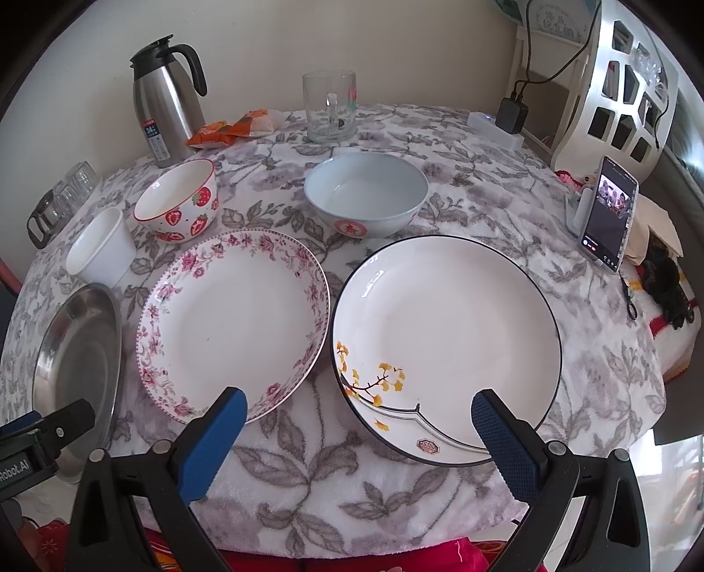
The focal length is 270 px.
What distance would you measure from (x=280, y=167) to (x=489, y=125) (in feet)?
1.29

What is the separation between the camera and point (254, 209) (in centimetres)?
29.0

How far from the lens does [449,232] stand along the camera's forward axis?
0.26m

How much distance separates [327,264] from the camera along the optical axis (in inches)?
9.67

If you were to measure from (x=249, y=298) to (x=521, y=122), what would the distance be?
20.88 inches

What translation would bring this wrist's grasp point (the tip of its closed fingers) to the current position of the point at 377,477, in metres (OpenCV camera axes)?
(0.013, 0.078, 0.030)

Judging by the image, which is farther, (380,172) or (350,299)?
(380,172)

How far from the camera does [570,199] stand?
1.008ft

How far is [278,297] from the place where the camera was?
0.23 meters

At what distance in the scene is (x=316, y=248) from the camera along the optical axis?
0.838 feet

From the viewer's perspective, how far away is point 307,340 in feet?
0.66

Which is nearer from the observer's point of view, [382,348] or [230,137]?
[382,348]

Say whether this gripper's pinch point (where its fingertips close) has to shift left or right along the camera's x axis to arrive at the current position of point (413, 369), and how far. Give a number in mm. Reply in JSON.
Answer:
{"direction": "right", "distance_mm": 41}

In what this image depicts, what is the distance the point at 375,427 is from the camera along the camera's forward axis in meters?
0.15

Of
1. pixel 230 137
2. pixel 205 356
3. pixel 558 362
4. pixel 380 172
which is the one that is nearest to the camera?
pixel 558 362

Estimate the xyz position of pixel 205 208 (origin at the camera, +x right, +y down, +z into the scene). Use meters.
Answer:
(-0.168, -0.113, 0.251)

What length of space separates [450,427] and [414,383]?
4.3 cm

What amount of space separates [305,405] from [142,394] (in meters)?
0.16

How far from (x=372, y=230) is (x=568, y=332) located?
8.46 inches

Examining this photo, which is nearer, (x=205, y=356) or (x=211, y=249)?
(x=205, y=356)

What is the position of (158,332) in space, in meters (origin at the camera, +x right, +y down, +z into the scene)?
(-0.184, 0.020, 0.201)

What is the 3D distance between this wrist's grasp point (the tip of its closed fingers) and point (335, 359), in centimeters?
4.3

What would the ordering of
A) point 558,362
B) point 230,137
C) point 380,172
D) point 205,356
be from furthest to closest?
point 230,137, point 380,172, point 205,356, point 558,362

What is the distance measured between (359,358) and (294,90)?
58.7 centimetres

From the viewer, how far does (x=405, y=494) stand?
0.15 m

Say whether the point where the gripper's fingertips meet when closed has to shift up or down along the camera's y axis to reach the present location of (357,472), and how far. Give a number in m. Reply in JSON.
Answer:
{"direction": "down", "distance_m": 0.075}

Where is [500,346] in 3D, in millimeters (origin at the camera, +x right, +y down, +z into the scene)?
(121, 31, 203)
